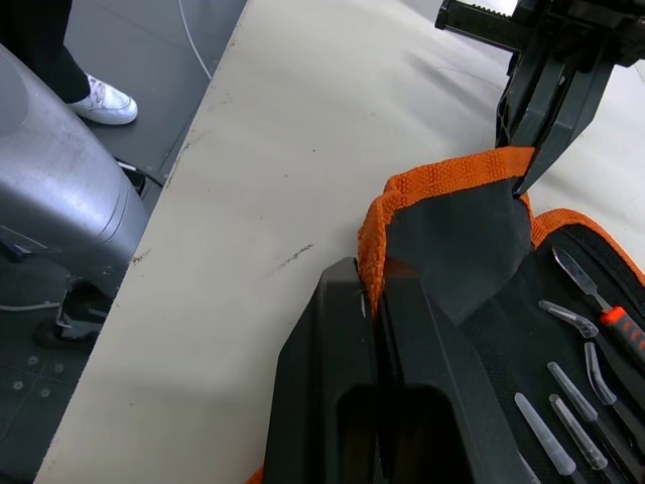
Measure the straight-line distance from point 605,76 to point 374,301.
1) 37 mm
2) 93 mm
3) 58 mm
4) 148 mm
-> 4
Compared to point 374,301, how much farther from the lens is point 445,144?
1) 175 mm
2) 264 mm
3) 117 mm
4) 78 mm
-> 3
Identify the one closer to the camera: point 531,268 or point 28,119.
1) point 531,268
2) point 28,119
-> 1
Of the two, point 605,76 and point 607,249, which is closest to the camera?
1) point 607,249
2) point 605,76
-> 2
